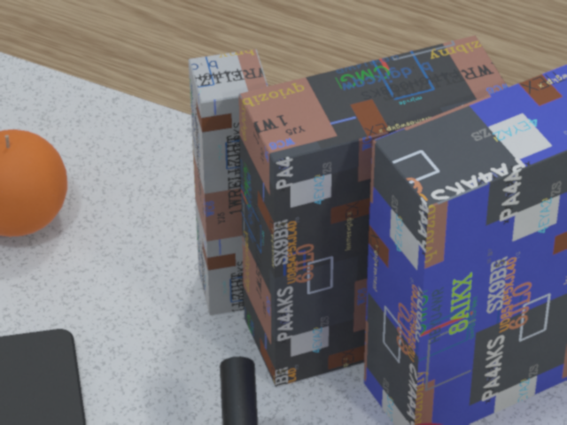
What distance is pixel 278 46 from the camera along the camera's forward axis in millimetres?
2624

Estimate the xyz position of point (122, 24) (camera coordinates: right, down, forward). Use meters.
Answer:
(-0.195, -0.228, 2.653)

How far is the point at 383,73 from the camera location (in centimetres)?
131.8

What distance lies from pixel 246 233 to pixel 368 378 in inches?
4.88

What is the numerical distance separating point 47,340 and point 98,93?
245 millimetres

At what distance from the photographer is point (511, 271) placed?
130.4cm

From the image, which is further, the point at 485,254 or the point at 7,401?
the point at 7,401

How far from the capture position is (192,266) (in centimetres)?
149.0

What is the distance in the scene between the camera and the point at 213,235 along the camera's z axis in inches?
55.26

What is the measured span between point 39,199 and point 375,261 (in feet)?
0.874

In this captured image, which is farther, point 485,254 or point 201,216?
point 201,216

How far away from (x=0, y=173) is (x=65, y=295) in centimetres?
9.3

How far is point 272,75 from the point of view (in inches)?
101.93

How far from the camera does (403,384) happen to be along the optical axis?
1.354m

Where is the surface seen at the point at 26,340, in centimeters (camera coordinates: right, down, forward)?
(-16.8, 8.4, 143.4)

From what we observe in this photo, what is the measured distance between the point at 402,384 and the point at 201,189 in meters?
0.177

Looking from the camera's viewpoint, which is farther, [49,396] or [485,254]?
[49,396]

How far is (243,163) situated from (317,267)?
0.259ft

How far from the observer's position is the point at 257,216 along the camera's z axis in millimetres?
1342

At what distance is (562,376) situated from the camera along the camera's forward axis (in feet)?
4.634

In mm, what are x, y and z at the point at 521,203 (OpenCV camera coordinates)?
(137, -5, 1263)
